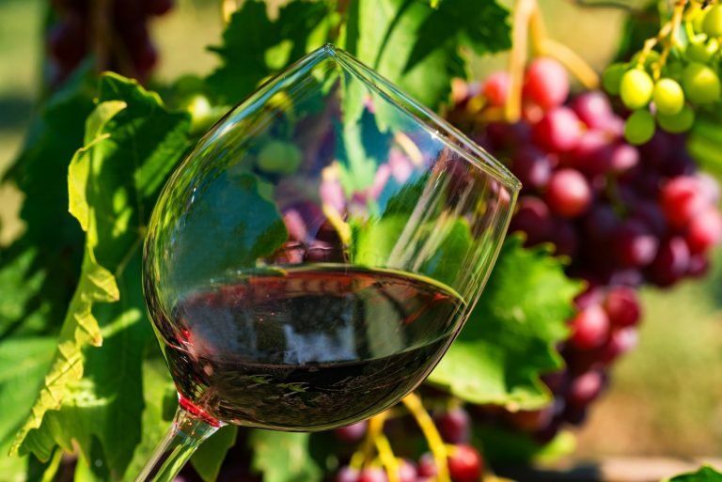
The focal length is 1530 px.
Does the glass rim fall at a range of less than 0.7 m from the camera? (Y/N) Y
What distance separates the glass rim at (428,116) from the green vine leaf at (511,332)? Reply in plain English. Just about 0.142 m.
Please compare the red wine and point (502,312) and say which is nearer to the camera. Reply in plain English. The red wine is in front.
